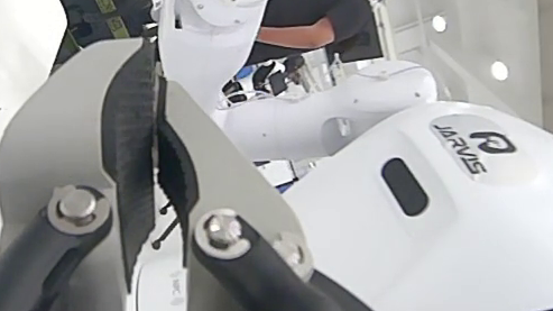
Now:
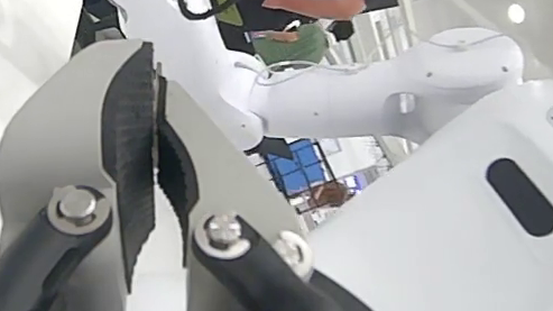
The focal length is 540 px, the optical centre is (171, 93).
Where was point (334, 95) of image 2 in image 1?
[280, 120]
